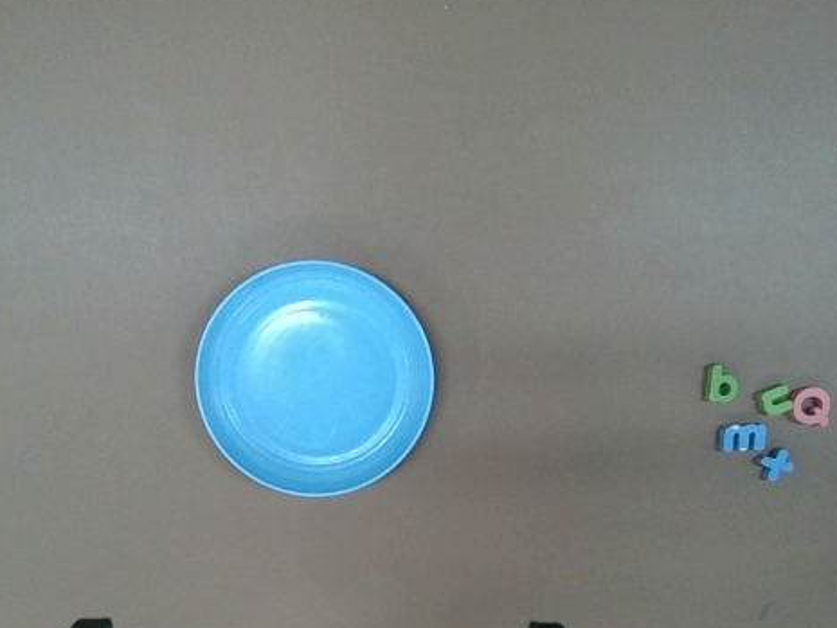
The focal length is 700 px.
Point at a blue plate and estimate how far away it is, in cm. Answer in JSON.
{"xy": [315, 364], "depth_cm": 60.1}
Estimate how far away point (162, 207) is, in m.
0.59
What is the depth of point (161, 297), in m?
0.60
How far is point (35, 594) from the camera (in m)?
0.65
